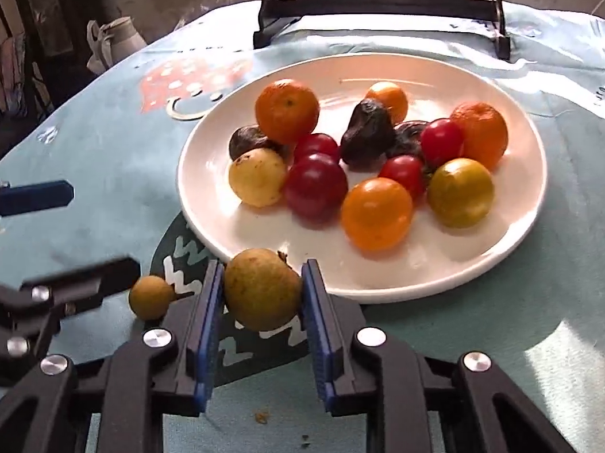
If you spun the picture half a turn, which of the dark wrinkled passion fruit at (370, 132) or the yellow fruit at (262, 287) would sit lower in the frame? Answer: the dark wrinkled passion fruit
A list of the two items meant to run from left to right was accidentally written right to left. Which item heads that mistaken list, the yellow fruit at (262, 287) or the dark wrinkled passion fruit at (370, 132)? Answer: the dark wrinkled passion fruit
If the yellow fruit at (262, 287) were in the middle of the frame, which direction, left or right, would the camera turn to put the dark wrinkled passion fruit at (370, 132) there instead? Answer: right
